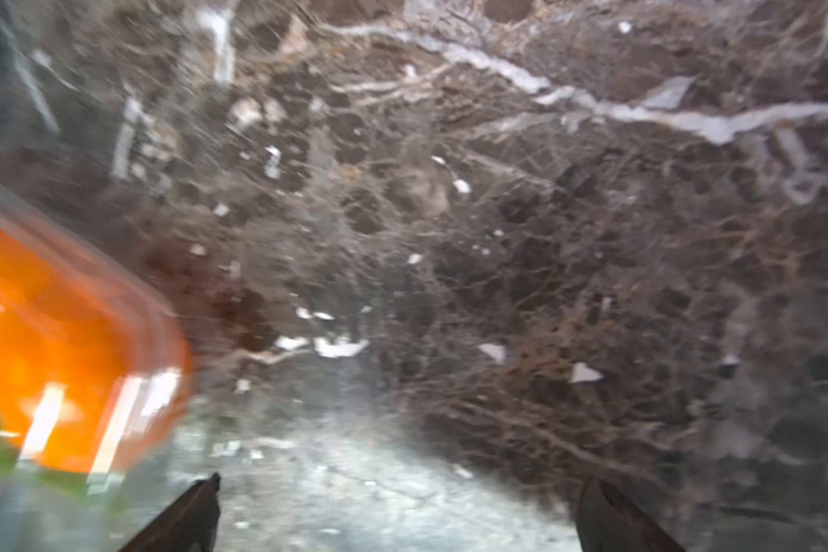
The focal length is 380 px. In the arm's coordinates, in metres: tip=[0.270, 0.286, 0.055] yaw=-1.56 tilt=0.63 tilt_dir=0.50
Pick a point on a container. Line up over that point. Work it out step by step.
Container: at (25, 355)
Where the gripper would land: (438, 446)
Gap right in the picture ≈ -0.130 m
Gap up in the picture ≈ 0.029 m
Picture right, in the arm's axes = (cos(yaw), sin(yaw)) = (cos(-1.56), sin(-1.56)) = (0.011, -1.000)
Picture up, in the arm's axes = (-sin(yaw), cos(yaw)) = (1.000, 0.011)
Move = gap right × picture right + gap up × picture up = -0.130 × (0.011, -1.000) + 0.029 × (1.000, 0.011) = (0.028, 0.130) m
Target = tip + move = (0.270, 0.286) + (0.028, 0.130) = (0.298, 0.416) m
Length of the move = √(0.028² + 0.130²) = 0.133 m
Lined up already (within 0.02 m)? 0.133 ≥ 0.02, so no
